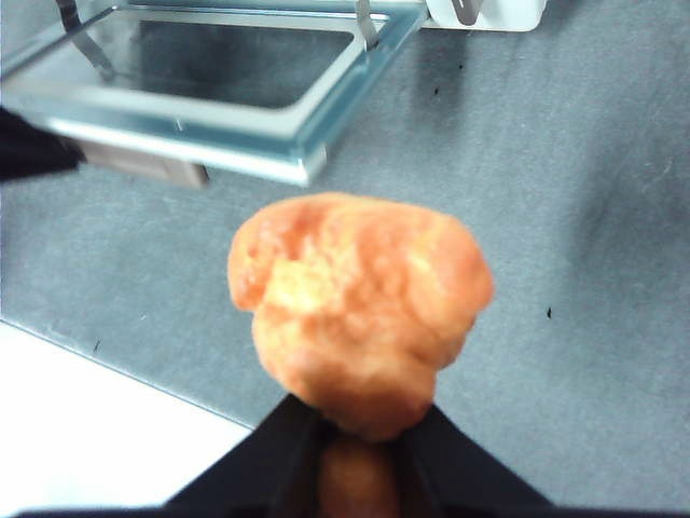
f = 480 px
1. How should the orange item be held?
Gently, without squeezing it hard.
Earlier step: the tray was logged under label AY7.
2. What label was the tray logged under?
The tray was logged under label AY7.
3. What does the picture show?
A lumpy golden-orange item that looks like bread is held in a dark gripper over a grey surface, near an open glass-panelled door.
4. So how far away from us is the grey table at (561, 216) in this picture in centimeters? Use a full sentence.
The depth of the grey table at (561, 216) is 29.1 cm.
